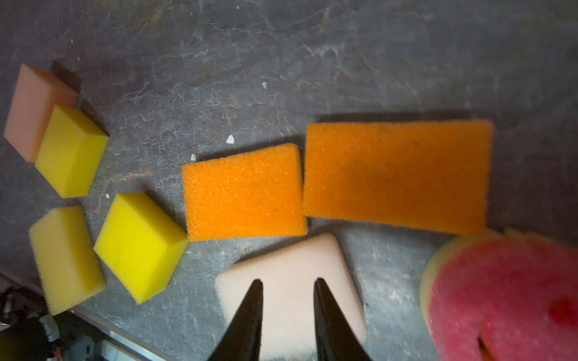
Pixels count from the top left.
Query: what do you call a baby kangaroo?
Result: a baby kangaroo is called a joey.
Query: Of the surface at (x=171, y=131) and the cream rectangular foam sponge at (x=282, y=259), which one is farther from the camera?
Result: surface at (x=171, y=131)
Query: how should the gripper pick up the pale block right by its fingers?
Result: close gently on two opposite sides, since it looks soft and could squash.
Query: How far from the surface at (x=64, y=158) is the surface at (x=237, y=315)? [millimeters] Number only.
Result: 311
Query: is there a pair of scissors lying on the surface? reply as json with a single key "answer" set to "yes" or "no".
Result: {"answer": "no"}
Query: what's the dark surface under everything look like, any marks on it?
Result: it's a dark grey with scuffs, scratches and a few small pale specks.
Query: Along the camera's viewing axis, how much farther is the surface at (x=384, y=297) than the surface at (x=393, y=135)? [millimeters] Number only.
Result: 21
